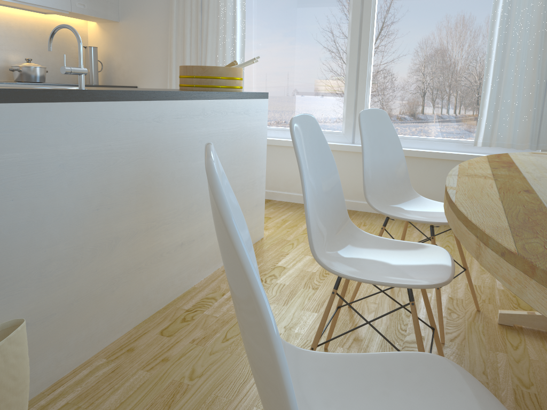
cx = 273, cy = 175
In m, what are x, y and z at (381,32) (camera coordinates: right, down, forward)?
(0.85, -1.13, 3.74)

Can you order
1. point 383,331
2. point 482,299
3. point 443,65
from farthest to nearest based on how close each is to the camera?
point 443,65 > point 482,299 > point 383,331

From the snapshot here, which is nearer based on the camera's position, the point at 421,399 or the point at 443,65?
the point at 421,399

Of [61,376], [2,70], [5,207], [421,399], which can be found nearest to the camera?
[421,399]

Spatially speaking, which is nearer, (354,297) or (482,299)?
(354,297)

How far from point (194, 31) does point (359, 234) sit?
3.07 m

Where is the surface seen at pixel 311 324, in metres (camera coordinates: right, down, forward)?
(0.16, 0.63, 2.00)

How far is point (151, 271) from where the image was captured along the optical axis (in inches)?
78.5

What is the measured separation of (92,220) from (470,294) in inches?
71.3

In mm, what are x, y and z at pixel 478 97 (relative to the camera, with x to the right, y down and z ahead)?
(1537, -584, 3547)

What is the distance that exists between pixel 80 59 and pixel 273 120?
2684 mm

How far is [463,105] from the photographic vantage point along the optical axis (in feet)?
11.8

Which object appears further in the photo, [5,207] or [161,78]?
[161,78]

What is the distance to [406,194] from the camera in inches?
90.6

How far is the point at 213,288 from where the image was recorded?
2.32m

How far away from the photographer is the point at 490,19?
3.44m

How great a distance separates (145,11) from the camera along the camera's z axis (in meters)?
4.41

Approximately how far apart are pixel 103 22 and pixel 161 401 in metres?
4.03

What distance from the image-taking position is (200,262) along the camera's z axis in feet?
7.80

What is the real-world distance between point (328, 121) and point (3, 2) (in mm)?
2687

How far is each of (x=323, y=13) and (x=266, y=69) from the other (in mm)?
673

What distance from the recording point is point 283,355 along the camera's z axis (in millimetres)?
480

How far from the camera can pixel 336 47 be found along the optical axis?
3886 mm
